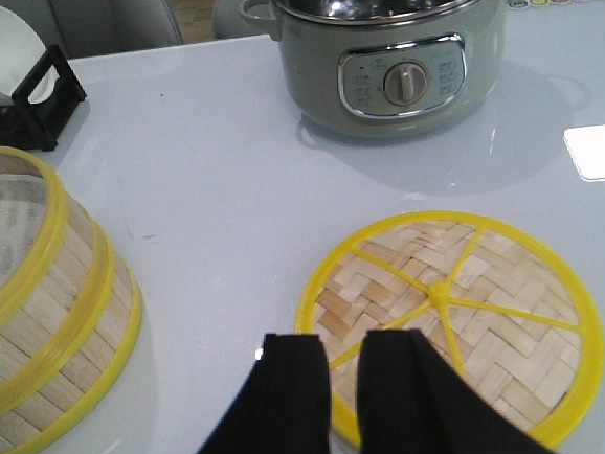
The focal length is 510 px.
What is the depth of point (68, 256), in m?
0.353
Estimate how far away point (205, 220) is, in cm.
51.8
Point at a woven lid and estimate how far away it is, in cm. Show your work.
Location: (496, 301)
Edges: (296, 326), (600, 330)
Size in the image = √((600 - 296)² + (330 - 326)²) = 304 px
True size ≈ 21.7 cm
Depth = focal length · true size / size in the image = 510 · 21.7 / 304 = 36.4 cm
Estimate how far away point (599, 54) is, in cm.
62.0
